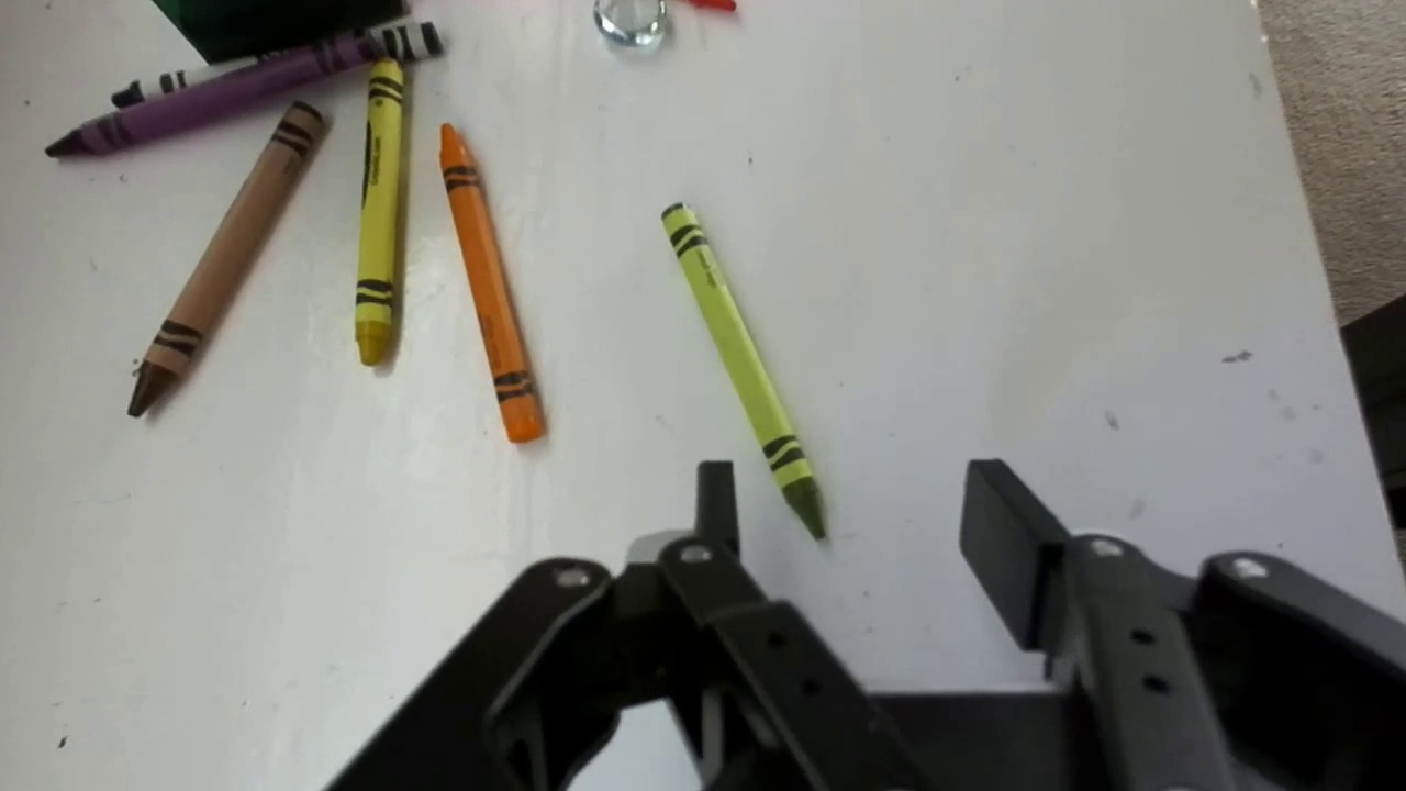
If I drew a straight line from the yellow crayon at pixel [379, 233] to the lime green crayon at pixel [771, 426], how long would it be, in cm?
Around 11.1 centimetres.
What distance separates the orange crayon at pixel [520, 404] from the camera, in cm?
Around 19.3 centimetres.
